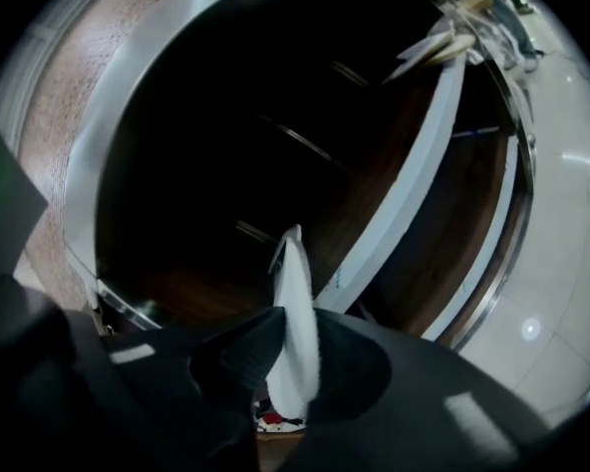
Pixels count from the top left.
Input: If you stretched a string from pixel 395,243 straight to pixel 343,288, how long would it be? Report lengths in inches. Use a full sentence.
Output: The direct distance between pixel 395,243 and pixel 343,288 works out to 2.7 in.
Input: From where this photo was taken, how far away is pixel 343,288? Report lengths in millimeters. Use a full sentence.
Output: The distance between the lens and pixel 343,288 is 143 mm.
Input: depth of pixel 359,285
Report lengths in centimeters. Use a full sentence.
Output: The z-distance from the camera to pixel 359,285 is 14.1 cm.
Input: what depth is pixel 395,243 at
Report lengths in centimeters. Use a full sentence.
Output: From where the picture was taken, pixel 395,243 is about 13.0 cm away.
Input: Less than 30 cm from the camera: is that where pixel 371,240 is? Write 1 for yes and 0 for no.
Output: 1
